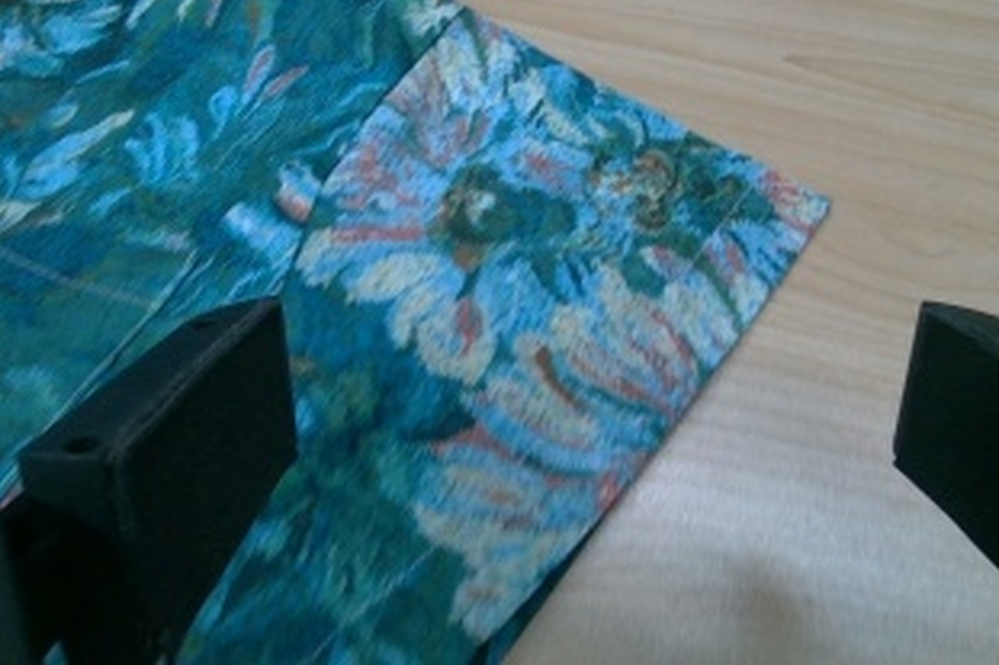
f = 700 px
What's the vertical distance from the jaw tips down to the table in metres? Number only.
0.033
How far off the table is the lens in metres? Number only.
0.128
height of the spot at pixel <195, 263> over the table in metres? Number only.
0.000
